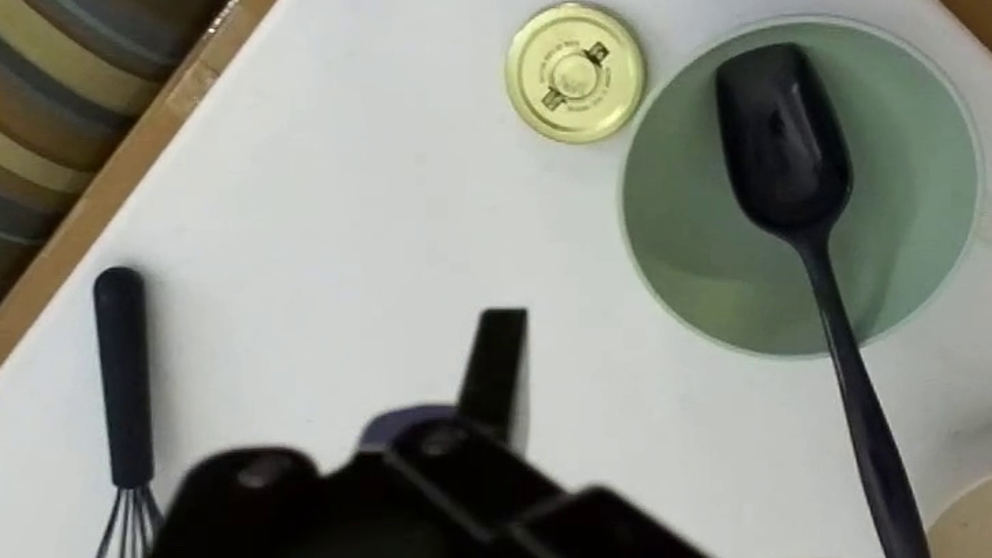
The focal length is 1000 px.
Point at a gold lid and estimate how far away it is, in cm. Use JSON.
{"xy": [577, 74], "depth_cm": 47.7}
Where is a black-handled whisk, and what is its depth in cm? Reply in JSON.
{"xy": [122, 316], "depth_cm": 53.5}
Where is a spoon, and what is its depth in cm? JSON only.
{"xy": [783, 145], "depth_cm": 44.2}
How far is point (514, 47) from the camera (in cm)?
47.5
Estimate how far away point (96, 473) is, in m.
0.58
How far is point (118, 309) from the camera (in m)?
0.53
